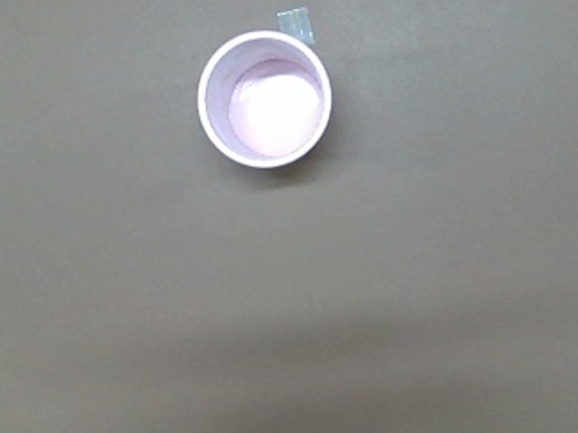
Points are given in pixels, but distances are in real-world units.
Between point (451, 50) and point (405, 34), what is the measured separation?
3.9cm

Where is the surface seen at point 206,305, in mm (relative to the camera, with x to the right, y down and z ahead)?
(-69, 75, 580)

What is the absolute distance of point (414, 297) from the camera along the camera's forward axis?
568mm

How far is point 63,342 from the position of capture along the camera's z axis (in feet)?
1.941

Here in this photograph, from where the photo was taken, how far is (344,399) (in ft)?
1.898

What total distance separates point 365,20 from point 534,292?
0.257 metres

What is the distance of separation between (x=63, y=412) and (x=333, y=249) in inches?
10.86

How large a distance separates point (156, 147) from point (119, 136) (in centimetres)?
3.2

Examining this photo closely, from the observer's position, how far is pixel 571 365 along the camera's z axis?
0.564m

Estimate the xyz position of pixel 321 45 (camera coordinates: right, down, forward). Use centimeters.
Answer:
(2.5, -13.5, 55.8)

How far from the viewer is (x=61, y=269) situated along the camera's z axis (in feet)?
1.925

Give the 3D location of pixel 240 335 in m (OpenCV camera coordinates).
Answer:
(-0.041, 0.100, 0.580)

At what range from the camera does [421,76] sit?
1.819 feet

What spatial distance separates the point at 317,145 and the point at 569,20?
8.57 inches

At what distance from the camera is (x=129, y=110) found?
0.572 meters

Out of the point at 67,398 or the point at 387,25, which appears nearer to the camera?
the point at 387,25

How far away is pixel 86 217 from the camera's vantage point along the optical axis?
0.582m

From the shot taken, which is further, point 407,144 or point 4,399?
point 4,399

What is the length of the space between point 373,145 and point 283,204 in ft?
0.283

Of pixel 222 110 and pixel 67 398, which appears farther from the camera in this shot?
pixel 67 398

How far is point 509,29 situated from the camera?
547 mm
